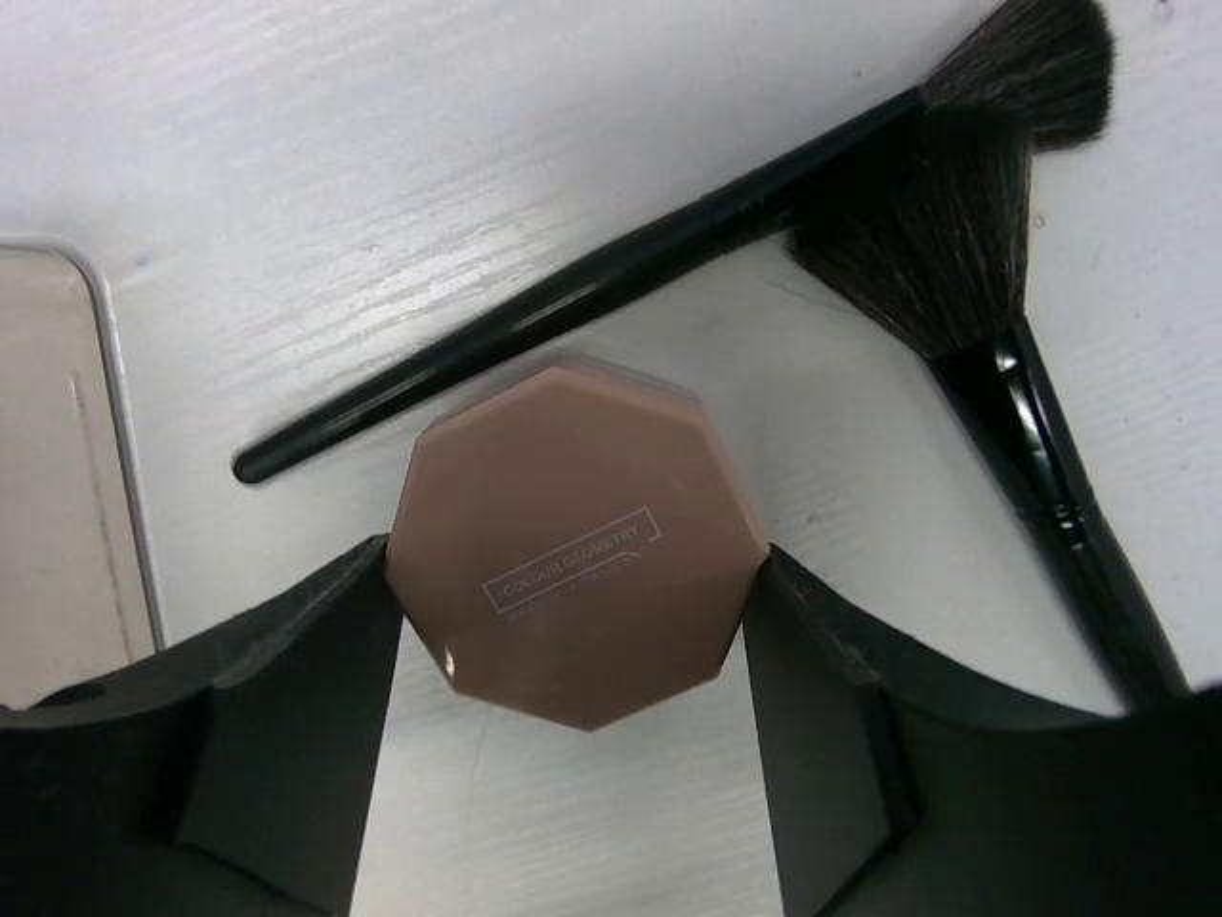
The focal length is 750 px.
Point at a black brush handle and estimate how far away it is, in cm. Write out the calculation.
Position in the image: (749, 209)
Edge pixels: (234, 471), (812, 176)
Apparent span = sqrt((812 - 234)^2 + (471 - 176)^2) = 649 px
Actual span: about 12.4 cm
Depth = focal length * actual span / apparent span = 750 * 12.4 / 649 = 14.3 cm
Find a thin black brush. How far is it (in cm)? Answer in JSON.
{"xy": [909, 228], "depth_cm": 12.7}
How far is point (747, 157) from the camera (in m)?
0.135
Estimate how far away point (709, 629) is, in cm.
13.1
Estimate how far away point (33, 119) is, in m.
0.137
